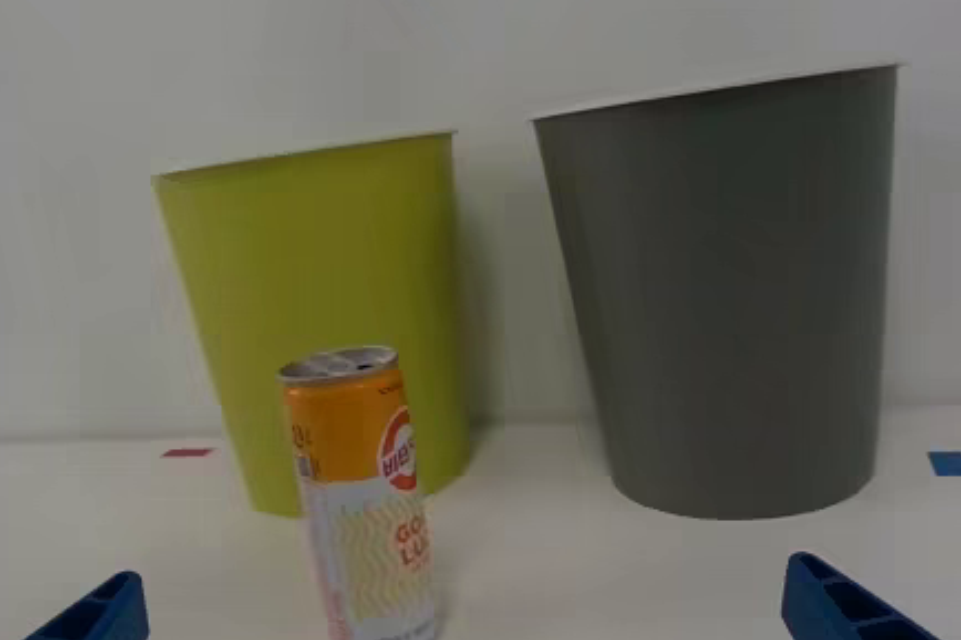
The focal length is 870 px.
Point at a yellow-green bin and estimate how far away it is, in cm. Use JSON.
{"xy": [264, 269], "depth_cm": 50.0}
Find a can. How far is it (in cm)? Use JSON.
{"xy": [353, 439], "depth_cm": 35.5}
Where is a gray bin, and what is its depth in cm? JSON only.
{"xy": [729, 297], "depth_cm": 43.3}
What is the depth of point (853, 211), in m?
0.43
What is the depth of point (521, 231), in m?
0.66
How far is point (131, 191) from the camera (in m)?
0.73
